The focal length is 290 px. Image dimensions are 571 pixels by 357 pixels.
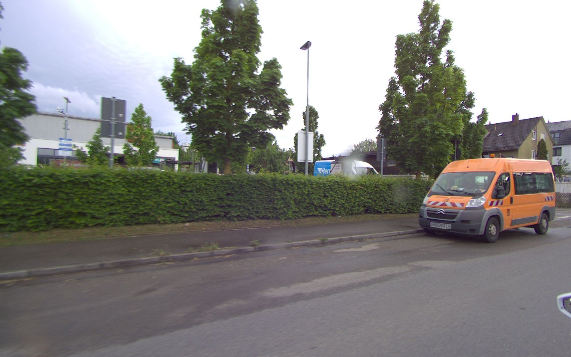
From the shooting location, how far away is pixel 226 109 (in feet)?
32.4

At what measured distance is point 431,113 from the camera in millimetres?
13702

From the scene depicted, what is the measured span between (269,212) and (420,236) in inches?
192

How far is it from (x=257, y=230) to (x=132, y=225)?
387 cm

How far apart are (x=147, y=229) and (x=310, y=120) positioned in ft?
90.6

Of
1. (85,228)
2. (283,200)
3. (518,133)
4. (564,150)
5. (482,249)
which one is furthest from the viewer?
(564,150)

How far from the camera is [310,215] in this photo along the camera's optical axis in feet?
36.4

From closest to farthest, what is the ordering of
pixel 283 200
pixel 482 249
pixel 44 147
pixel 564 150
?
1. pixel 482 249
2. pixel 283 200
3. pixel 44 147
4. pixel 564 150

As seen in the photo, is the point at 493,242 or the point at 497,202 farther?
the point at 497,202

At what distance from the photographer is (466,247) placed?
7335mm

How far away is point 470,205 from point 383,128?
7.86 metres

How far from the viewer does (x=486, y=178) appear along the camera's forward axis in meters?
9.52

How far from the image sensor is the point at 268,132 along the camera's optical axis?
9.08 m

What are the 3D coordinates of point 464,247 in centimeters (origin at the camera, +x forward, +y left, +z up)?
(737, -444, -162)

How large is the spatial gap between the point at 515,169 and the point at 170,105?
35.8ft

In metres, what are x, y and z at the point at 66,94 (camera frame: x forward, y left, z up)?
(21.05, 15.92, 5.94)

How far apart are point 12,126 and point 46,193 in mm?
2000

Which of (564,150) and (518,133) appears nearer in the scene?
(518,133)

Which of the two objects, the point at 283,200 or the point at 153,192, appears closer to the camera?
the point at 153,192

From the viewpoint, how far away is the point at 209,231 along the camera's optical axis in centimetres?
830

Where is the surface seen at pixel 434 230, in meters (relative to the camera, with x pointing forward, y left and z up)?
(10.04, -5.04, -1.65)

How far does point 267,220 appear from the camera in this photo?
999 cm

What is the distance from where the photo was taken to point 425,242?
787cm
